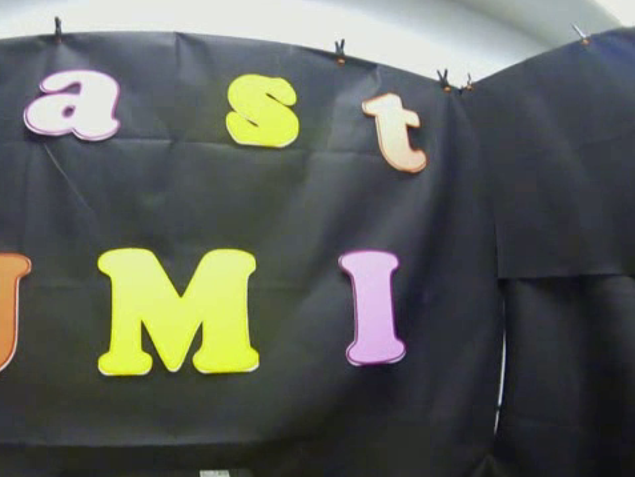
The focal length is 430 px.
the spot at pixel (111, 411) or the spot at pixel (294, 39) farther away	The spot at pixel (294, 39)
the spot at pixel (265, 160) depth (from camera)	1.02 m
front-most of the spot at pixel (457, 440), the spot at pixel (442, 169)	The spot at pixel (457, 440)
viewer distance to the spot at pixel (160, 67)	0.98 m
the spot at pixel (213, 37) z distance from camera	1.08 m
